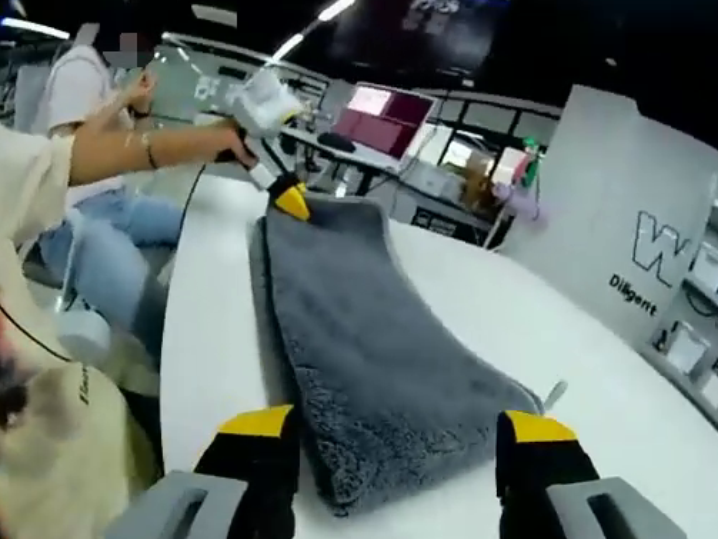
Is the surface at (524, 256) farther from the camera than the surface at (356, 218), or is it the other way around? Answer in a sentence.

My answer is the surface at (524, 256).

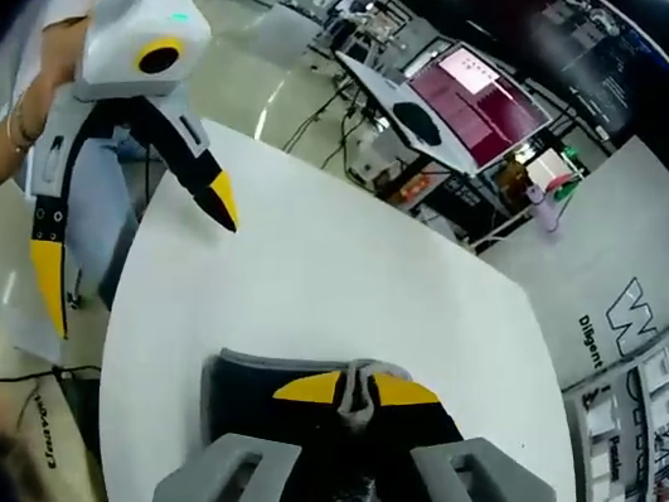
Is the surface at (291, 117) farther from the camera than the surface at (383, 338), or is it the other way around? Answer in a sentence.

My answer is the surface at (291, 117).

